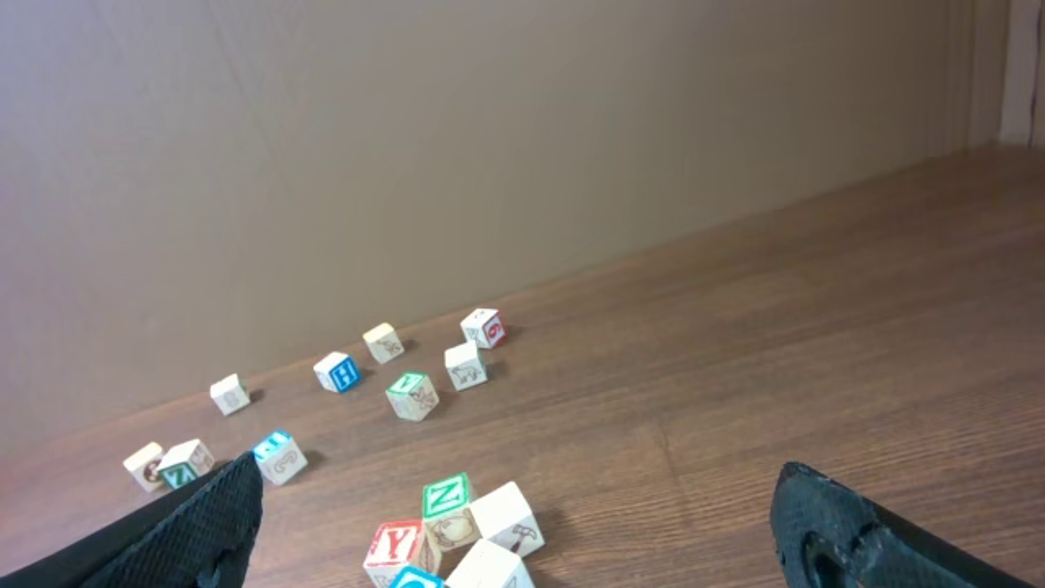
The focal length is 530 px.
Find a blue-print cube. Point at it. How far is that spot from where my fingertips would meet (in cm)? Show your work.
Where the fingertips would meet: pixel (516, 487), depth ≈ 9.5 cm
Blue-print cube: pixel (281, 459), depth ≈ 44.0 cm
Ahead = object depth - fingertip depth = 44.0 - 9.5 = 34.5 cm
Right of the fingertips ≈ -19.7 cm
Down from the fingertips ≈ 10.4 cm
Distance = √(ahead² + right² + down²) = √(34.5² + (-19.7)² + 10.4²) = 41.1 cm
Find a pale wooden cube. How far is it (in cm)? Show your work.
Position in the image: (400, 547)
Edge pixels: (365, 561), (432, 541)
Apparent size = √((432 - 365)² + (561 - 541)²) = 70 px
Physical size ≈ 3.9 cm
Depth = focal length · physical size / apparent size = 530 · 3.9 / 70 = 29.5 cm
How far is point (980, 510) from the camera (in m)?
0.251
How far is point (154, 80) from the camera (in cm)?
51.7
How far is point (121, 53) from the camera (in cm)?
50.5
